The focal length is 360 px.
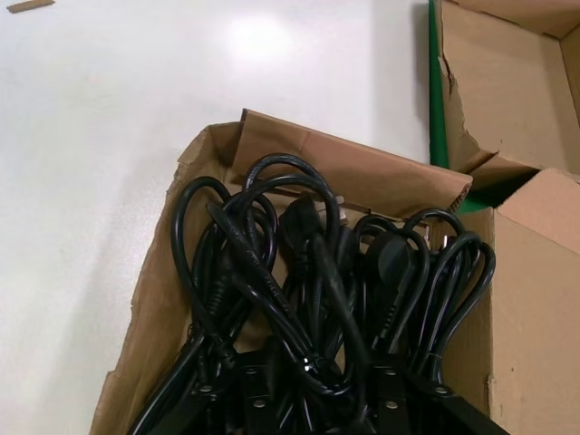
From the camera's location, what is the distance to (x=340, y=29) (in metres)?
0.36

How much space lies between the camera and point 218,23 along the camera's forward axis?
0.33m

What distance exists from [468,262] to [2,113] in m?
0.35

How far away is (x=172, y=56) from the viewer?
0.30 metres

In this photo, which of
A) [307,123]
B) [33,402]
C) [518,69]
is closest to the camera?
[33,402]

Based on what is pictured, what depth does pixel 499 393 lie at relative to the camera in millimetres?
231

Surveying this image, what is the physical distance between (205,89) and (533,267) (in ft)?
1.00

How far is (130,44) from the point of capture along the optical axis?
29.6 centimetres

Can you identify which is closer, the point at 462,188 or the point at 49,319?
the point at 49,319

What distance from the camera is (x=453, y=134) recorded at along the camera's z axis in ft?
0.96

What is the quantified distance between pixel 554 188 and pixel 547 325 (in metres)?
0.11

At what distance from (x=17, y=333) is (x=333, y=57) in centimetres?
33.2

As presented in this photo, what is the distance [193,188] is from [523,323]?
0.25 metres

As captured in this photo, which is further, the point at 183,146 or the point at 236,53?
the point at 236,53

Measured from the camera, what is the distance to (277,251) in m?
0.26

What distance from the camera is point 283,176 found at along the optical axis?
0.758 feet

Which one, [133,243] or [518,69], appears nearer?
[133,243]

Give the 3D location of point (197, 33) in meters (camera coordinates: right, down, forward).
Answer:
(-0.085, -0.167, 0.316)

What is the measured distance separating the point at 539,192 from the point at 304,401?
0.24 m

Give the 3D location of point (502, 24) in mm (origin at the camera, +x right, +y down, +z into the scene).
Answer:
(247, -229, 412)

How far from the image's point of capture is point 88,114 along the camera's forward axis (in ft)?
0.88

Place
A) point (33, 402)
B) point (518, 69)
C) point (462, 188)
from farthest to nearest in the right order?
1. point (518, 69)
2. point (462, 188)
3. point (33, 402)

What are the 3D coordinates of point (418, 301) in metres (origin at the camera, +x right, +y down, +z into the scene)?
(0.083, 0.054, 0.232)
